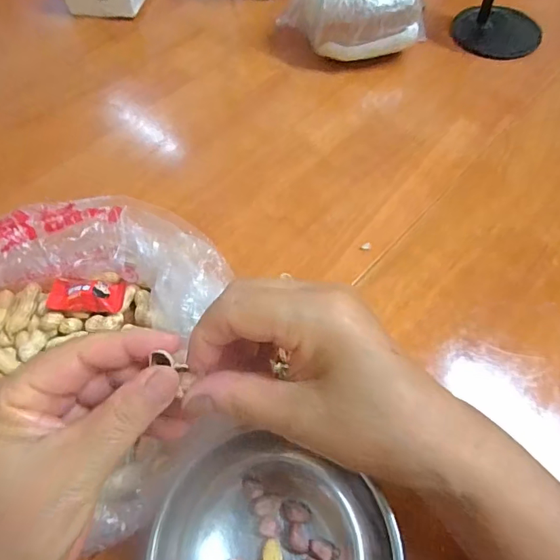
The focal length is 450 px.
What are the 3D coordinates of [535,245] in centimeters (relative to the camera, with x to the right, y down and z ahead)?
(20.4, -2.9, 36.0)

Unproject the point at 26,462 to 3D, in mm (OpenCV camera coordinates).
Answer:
(-105, 74, 192)

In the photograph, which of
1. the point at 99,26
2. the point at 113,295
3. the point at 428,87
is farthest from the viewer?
the point at 99,26

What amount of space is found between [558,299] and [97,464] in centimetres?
32.7

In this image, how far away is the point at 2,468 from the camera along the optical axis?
0.625ft

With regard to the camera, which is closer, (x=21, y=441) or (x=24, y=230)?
(x=21, y=441)

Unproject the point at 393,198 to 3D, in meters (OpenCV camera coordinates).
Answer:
(0.099, -0.072, 0.387)

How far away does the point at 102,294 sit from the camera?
1.072ft

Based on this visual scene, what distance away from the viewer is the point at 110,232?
32.8cm

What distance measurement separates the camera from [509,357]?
12.69 inches

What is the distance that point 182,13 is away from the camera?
0.537 metres

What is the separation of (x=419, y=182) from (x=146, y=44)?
1.187 ft

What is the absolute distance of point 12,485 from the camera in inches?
7.48

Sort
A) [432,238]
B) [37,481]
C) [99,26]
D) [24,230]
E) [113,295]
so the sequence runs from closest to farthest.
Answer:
[37,481], [24,230], [113,295], [432,238], [99,26]

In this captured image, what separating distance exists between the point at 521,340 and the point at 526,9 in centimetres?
43.5

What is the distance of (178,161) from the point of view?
0.420m

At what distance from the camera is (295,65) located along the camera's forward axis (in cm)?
47.9

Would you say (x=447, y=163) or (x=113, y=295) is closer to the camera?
(x=113, y=295)

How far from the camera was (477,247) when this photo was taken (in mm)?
362

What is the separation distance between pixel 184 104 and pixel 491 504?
16.71 inches

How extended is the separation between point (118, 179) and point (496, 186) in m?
0.345

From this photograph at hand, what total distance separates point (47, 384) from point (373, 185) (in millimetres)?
298

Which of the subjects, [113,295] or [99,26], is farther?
[99,26]
